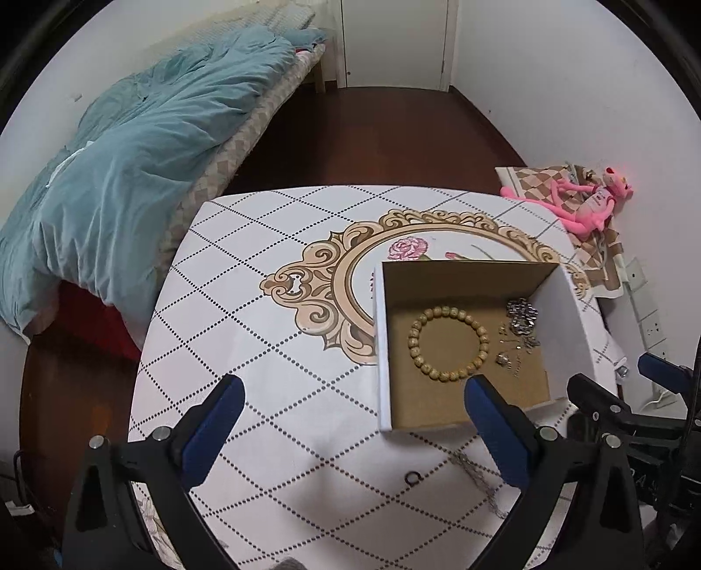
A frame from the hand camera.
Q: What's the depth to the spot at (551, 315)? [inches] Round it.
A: 8 in
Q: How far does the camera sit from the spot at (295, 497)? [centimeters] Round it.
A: 18 cm
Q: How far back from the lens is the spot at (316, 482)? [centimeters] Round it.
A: 18 cm
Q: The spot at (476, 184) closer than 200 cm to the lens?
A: yep
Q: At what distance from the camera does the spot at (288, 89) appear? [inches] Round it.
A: 30 in
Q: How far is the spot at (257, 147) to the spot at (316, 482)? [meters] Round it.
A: 1.55 m
